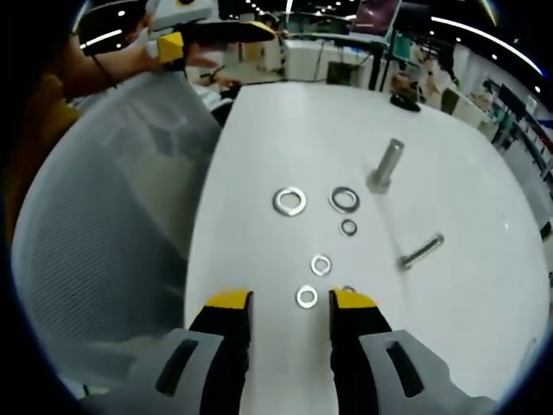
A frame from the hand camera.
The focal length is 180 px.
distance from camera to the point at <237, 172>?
I'd estimate 218 millimeters.

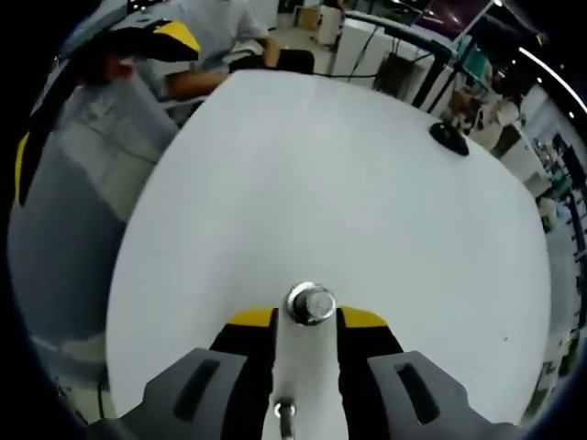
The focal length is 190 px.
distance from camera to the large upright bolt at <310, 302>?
I'd estimate 99 millimeters.

